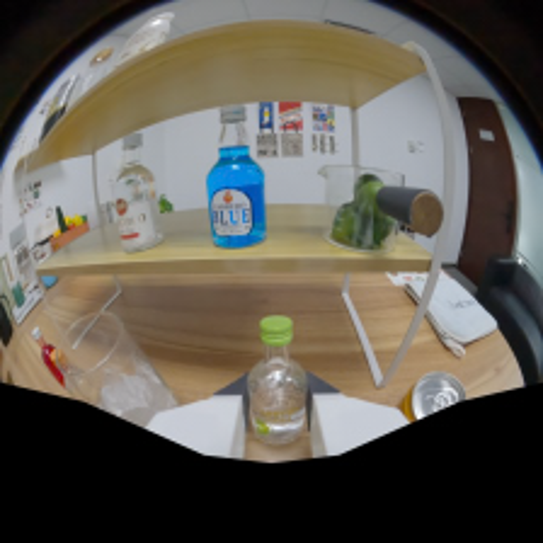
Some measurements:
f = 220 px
**Question:** depth from camera for the spot at pixel x=406, y=301
**Answer:** 334 millimetres

**Question:** Checking: how far is the wooden shelf @ x=183, y=255 from my camera right now?
**Answer:** 131 millimetres

**Question:** From where the camera is, is the white label @ x=136, y=224 the more distant one compared to the dark cylinder @ x=410, y=209?
**Answer:** yes

**Question:** Depth difference? the spot at pixel x=270, y=187 vs. the spot at pixel x=151, y=255.
**Answer:** 1668 millimetres

**Question:** What distance separates the spot at pixel x=199, y=134 from the camera?
**Answer:** 1564 millimetres

